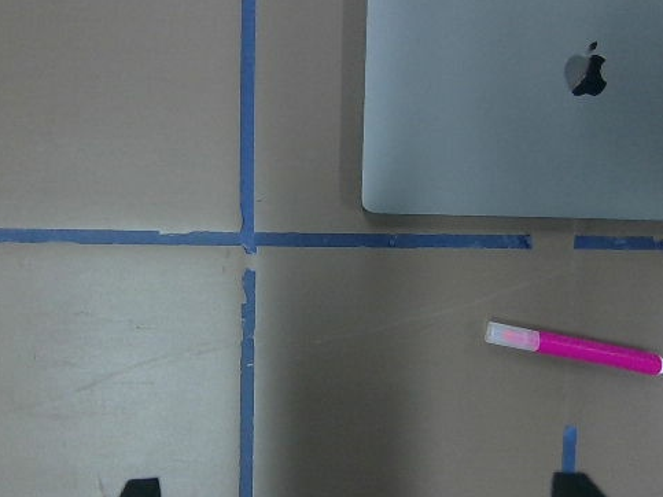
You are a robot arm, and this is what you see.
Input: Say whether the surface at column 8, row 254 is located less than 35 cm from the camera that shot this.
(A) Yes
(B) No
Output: B
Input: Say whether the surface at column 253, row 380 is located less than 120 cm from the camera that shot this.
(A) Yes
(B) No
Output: A
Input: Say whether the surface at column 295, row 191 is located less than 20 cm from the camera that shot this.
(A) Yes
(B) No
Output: B
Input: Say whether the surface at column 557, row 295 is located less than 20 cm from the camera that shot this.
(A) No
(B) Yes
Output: A
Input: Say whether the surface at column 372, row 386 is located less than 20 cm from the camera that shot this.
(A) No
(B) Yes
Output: A
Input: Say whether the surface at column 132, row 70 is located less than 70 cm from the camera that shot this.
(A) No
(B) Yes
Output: B
